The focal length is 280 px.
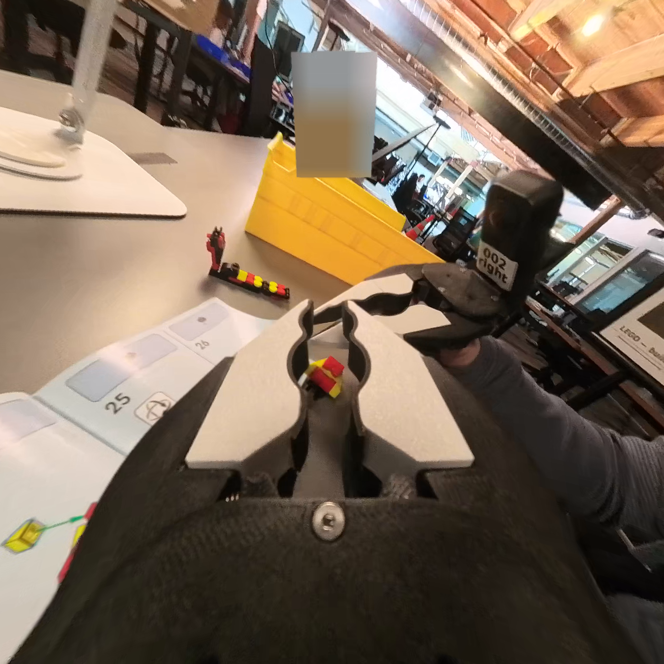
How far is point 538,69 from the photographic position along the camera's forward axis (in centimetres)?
430.6

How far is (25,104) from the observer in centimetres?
30.0

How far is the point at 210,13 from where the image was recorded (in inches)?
11.11

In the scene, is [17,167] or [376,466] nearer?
[376,466]

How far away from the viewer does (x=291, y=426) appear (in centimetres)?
7.2

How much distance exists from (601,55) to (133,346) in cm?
650.6

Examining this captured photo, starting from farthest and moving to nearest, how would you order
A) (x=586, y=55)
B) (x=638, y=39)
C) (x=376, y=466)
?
1. (x=586, y=55)
2. (x=638, y=39)
3. (x=376, y=466)

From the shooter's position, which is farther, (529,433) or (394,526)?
(529,433)

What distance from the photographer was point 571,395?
2684 millimetres

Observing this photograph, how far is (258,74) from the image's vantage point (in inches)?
68.84

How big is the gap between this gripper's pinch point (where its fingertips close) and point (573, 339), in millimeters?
2717

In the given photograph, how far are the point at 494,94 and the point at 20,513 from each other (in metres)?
6.583

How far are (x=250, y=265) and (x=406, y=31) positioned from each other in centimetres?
639.6

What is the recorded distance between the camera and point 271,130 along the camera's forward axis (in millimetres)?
1867

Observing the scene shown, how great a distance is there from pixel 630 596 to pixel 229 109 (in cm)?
481.0

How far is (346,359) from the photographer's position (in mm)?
279

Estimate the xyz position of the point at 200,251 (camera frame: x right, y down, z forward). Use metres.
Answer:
(-0.131, -0.080, 0.278)

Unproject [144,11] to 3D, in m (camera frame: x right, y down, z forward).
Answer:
(-1.145, -1.954, 1.701)

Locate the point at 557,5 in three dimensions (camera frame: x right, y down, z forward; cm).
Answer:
(255.7, -370.6, 315.7)

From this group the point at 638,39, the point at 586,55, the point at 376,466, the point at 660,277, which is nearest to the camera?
the point at 376,466

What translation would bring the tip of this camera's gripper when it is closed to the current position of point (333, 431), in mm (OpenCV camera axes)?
(1, 88, 51)

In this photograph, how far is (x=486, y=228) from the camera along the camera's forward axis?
21.1cm

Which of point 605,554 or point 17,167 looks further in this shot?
point 605,554

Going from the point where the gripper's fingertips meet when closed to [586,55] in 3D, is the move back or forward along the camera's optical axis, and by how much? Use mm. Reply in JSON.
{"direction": "forward", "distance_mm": 3807}

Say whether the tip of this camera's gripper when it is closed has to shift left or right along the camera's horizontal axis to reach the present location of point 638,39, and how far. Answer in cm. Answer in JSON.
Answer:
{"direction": "right", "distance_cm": 368.0}

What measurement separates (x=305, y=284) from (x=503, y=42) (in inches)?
251.58

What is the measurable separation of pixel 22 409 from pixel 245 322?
0.463ft
